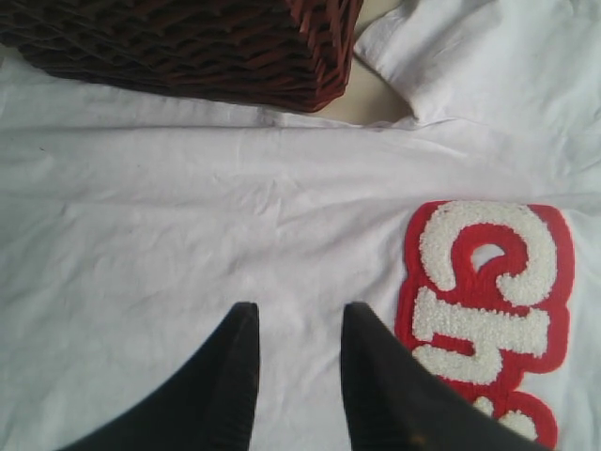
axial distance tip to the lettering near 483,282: 12.6 cm.
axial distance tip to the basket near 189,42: 17.0 cm.
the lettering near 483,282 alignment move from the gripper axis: Right by 10.4 cm and down by 5.9 cm.
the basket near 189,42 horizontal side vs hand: Left.
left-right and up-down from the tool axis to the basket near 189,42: Left by 5.9 cm and up by 6.6 cm.
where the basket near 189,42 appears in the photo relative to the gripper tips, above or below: Above.
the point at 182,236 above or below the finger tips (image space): Above.
